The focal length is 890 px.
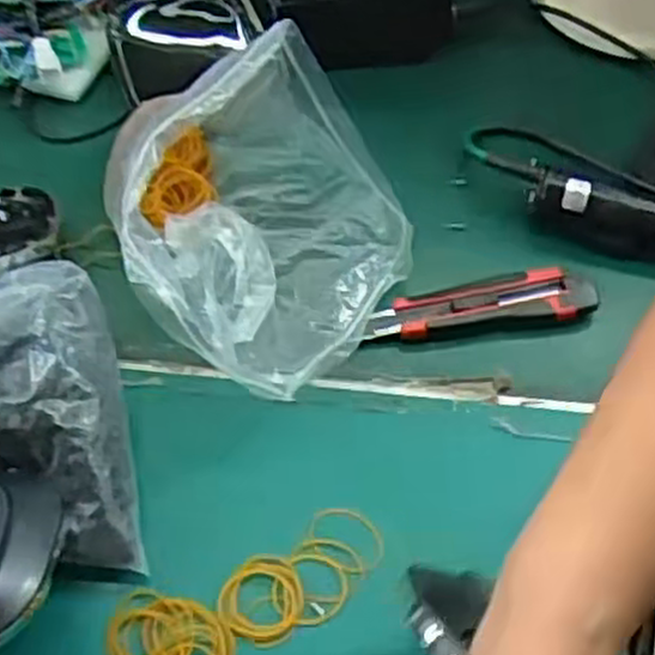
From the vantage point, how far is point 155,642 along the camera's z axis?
0.484m

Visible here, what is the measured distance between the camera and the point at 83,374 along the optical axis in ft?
1.690

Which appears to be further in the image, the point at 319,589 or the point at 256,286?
the point at 256,286

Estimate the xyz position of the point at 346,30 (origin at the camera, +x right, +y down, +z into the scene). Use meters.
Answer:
(0.017, -0.236, 0.728)

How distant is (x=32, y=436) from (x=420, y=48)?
45.6 cm

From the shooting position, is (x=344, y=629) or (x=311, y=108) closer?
(x=344, y=629)

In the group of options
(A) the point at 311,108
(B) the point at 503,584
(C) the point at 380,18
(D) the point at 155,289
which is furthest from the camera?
(C) the point at 380,18

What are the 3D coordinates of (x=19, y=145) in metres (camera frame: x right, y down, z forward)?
(-0.236, -0.139, 0.724)

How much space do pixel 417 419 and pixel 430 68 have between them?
0.351m

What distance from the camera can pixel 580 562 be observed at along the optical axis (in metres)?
0.265

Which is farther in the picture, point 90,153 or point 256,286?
point 90,153

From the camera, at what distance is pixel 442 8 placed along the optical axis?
730mm

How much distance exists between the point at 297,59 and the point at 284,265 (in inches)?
5.32

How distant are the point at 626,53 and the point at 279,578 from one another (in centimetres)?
54.7

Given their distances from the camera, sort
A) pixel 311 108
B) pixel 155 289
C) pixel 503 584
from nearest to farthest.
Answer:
pixel 503 584 → pixel 155 289 → pixel 311 108

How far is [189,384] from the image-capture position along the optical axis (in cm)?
58.0

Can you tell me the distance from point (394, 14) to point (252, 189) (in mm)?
195

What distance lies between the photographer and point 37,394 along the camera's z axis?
1.657 ft

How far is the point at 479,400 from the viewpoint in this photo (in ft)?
1.870

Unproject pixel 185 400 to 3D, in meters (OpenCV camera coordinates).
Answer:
(-0.089, 0.047, 0.573)

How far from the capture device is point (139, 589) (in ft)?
1.640

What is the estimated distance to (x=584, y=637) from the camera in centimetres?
25.7

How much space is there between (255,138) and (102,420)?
0.256 metres
